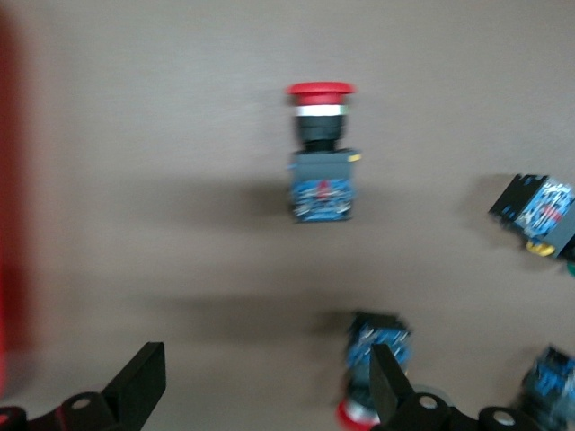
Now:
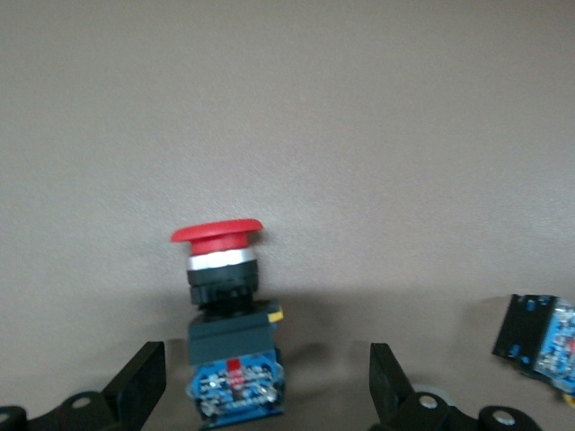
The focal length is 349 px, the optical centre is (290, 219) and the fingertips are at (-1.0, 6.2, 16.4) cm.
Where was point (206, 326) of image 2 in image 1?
[308, 156]
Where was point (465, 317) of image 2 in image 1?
[478, 185]
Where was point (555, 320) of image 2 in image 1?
[541, 192]
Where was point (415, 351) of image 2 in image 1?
[436, 202]
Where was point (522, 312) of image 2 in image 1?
[520, 185]
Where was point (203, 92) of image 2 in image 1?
out of view
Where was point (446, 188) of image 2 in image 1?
[494, 83]
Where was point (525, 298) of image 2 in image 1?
[525, 177]
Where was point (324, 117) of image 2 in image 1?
[411, 2]
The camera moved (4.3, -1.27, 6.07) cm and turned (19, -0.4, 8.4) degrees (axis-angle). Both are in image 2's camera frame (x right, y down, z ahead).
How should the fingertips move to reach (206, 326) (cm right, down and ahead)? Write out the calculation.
Same point in image 1: (308, 156)
Lens distortion: small
With the camera's turn undone = (308, 156) rotated by (-19, 0.4, -8.4) degrees = (310, 270)
Shift in x = 310 - 206 = 104 px
Pixels from centre = 310 - 290 = 20 px
Depth = (focal length × move right - pixels from centre × move ahead) / shift = (349 × 4.3 - 20 × 6.07) / 104 = (1500.7 - 121.4) / 104 = 1379.3 / 104 = 13.3 cm
Right of the camera = (x - centre x) × depth / focal length = (206 - 290) × 13.3 / 349 = -3.2 cm
Down from the camera = (y - centre y) × depth / focal length = (326 - 219) × 13.3 / 349 = 4.1 cm
From the fingertips = (right, down, depth) - fingertips = (-3.2, 4.1, 13.3) - (-1.0, 6.2, 16.4) = (-2.2, -2.1, -3.1) cm
Between the fingers? no
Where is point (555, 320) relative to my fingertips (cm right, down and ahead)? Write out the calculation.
Same point in image 1: (541, 192)
Lens distortion: small
With the camera's turn undone = (541, 192) rotated by (-19, 0.4, -8.4) degrees = (550, 271)
Shift in y = 271 - 320 = -49 px
Pixels from centre = 271 - 219 = 52 px
Depth = (focal length × move down - pixels from centre × move ahead) / shift = (349 × (-1.27) - 52 × 6.07) / (-49) = (-443.23 - 315.64) / (-49) = -758.87 / (-49) = 15.5 cm
Right of the camera = (x - centre x) × depth / focal length = (555 - 290) × 15.5 / 349 = 11.8 cm
Down from the camera = (y - centre y) × depth / focal length = (320 - 219) × 15.5 / 349 = 4.5 cm
From the fingertips = (right, down, depth) - fingertips = (11.8, 4.5, 15.5) - (-1.0, 6.2, 16.4) = (12.8, -1.7, -0.9) cm
Between the fingers? no
